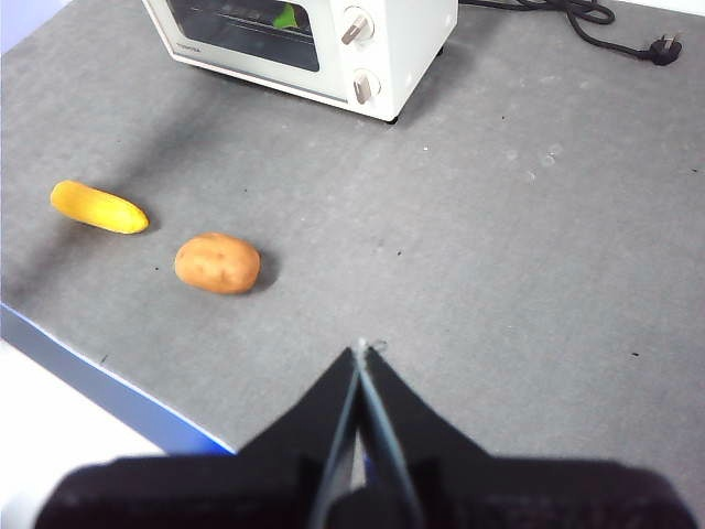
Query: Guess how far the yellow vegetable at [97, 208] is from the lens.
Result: ~22.9 inches
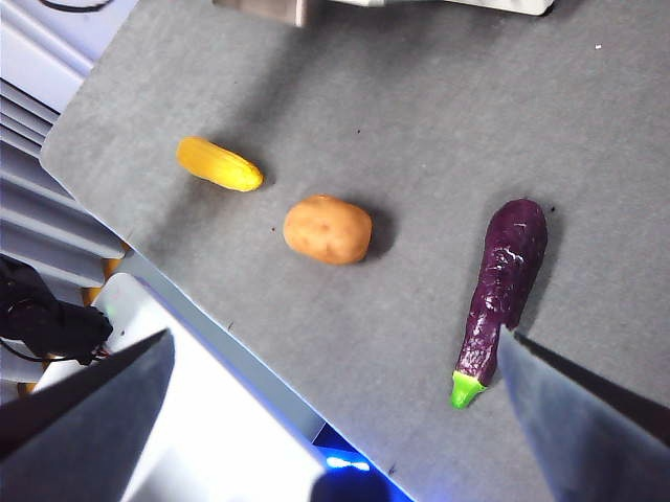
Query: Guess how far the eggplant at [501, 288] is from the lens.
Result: ~13.8 inches
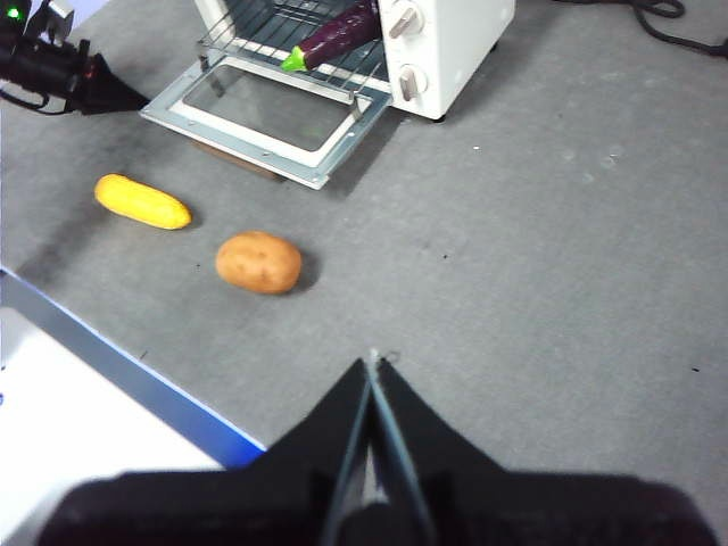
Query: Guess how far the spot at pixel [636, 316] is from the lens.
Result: ~18.9 inches
